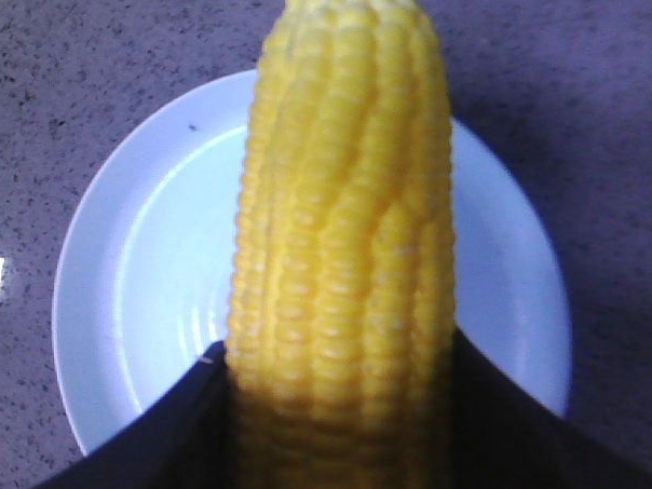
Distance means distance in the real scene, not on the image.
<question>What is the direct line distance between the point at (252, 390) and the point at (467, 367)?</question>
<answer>The distance is about 37 mm.</answer>
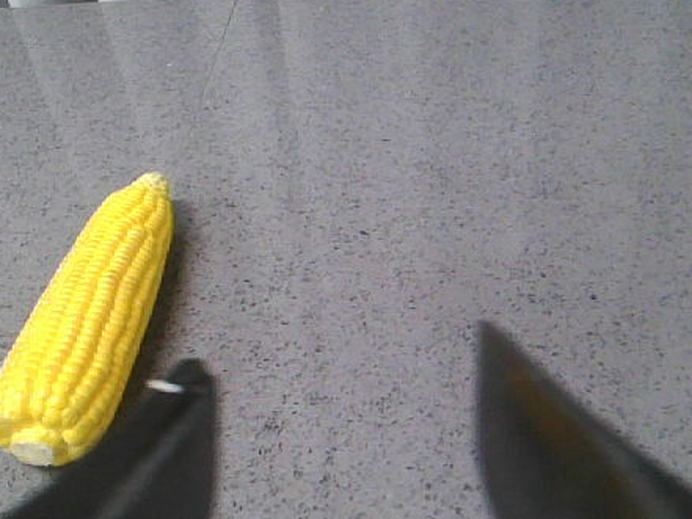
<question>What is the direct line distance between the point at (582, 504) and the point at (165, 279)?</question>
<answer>The distance is about 359 mm.</answer>
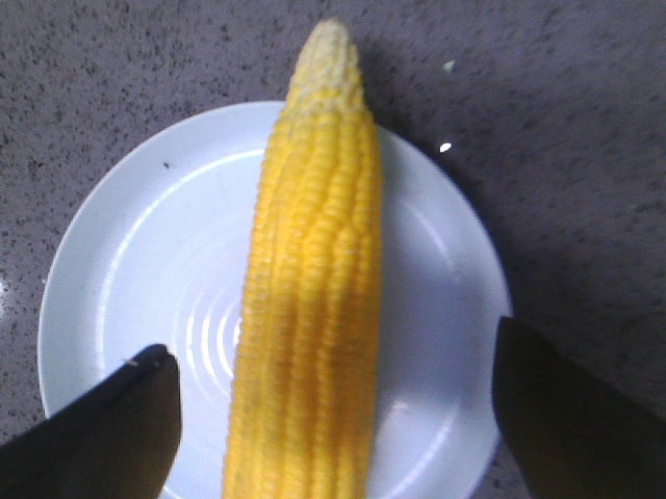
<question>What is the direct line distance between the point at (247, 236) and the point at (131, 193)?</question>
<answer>The distance is about 50 mm.</answer>
